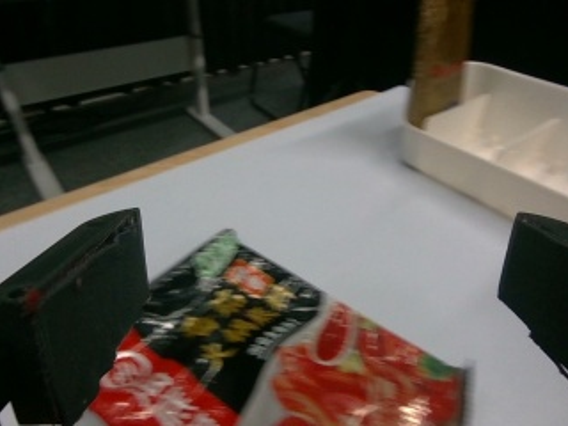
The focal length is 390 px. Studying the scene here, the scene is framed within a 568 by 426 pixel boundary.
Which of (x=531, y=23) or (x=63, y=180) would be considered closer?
(x=531, y=23)

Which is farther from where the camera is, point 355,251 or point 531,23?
point 531,23

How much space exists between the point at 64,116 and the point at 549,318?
2.124m

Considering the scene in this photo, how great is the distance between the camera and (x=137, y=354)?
0.223 meters

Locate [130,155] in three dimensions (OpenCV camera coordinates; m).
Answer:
(-0.659, -0.248, 1.659)

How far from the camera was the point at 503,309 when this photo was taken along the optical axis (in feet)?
0.943

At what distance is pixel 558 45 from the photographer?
683 mm

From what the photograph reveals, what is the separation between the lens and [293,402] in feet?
0.640

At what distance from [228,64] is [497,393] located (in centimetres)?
244.2

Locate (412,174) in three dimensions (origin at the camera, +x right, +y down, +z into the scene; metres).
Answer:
(0.144, -0.043, 0.429)

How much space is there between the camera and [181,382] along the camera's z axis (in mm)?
210

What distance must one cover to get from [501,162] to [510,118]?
0.115m

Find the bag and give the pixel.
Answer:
[267, 355]

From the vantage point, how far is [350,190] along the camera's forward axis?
401mm

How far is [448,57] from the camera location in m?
0.394

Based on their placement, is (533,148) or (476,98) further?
(476,98)

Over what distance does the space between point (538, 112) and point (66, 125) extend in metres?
1.941

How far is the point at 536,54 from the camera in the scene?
715 mm
